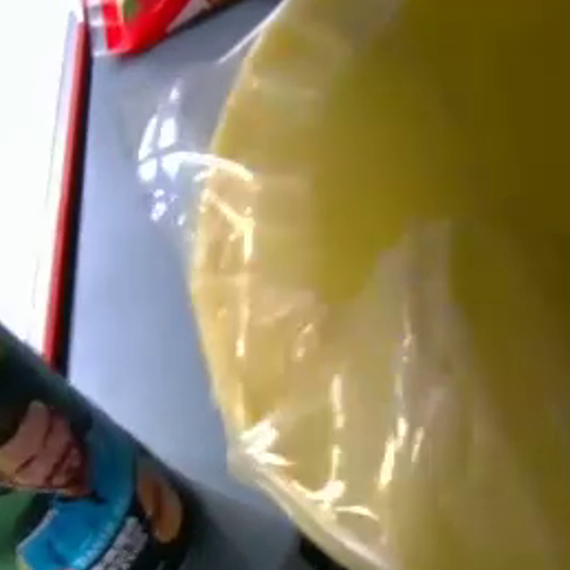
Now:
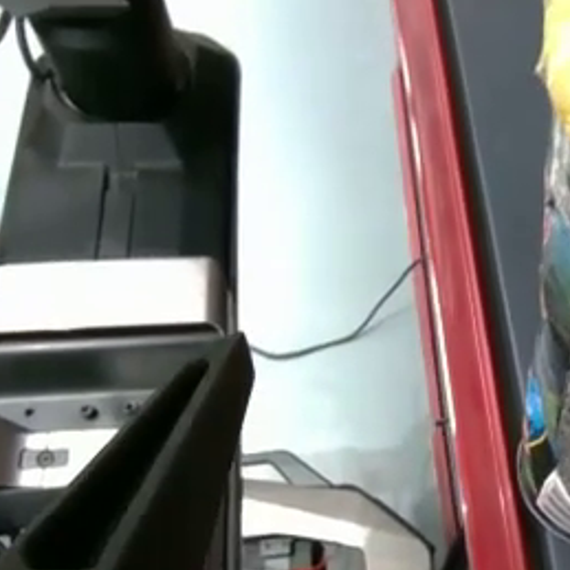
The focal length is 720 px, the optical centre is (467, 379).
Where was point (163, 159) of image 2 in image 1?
out of view
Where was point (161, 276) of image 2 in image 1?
out of view
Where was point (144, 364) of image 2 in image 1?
out of view
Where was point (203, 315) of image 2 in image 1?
out of view
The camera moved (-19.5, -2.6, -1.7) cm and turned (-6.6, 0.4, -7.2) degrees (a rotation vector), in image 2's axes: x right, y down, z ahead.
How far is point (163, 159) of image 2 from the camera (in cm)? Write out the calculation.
In image 1: out of view, so can't triangulate
Estimated depth ≈ 49.5 cm
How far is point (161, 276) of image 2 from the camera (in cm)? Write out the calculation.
In image 1: out of view, so can't triangulate
Estimated depth ≈ 45.7 cm
